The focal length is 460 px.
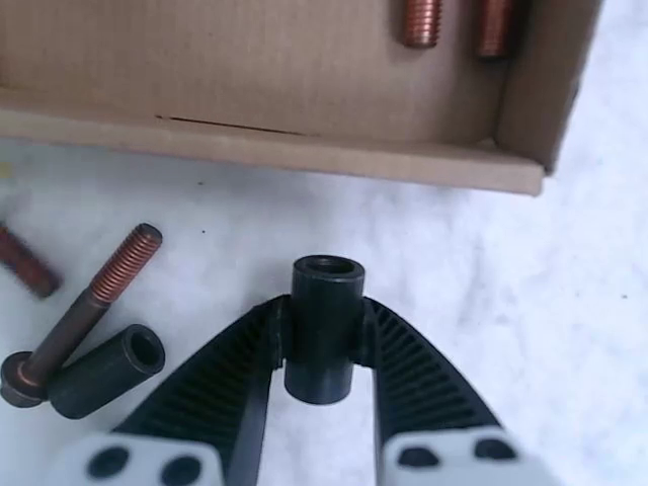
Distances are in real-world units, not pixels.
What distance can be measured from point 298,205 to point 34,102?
0.239 ft

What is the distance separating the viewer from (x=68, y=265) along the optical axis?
0.151m

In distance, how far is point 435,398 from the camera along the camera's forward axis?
0.299 feet

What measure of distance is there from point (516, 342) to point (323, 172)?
9.0cm

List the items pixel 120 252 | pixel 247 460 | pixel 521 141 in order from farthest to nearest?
pixel 120 252, pixel 521 141, pixel 247 460

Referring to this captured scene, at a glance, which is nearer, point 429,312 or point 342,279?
point 342,279

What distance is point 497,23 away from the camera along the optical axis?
11.4 cm

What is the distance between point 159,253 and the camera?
14.8 centimetres

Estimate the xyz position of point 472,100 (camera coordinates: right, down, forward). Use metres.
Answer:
(0.037, -0.039, 0.126)

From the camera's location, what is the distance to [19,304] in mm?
156

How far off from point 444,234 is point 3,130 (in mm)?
114

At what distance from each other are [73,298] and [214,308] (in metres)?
0.048

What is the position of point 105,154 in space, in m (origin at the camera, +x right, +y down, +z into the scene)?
(-0.071, -0.027, 0.142)

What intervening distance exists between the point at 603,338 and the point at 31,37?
19.3 centimetres

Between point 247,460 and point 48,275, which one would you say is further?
point 48,275

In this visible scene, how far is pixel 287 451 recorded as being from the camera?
0.529 ft

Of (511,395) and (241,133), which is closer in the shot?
(241,133)

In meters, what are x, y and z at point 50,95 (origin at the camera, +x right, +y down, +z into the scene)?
(-0.084, -0.043, 0.134)

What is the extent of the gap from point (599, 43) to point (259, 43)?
9.2 centimetres

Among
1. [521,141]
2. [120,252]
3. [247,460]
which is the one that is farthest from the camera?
[120,252]

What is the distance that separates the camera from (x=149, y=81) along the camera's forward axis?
0.132 metres

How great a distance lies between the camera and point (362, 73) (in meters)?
0.127

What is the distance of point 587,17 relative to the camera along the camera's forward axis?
87 mm
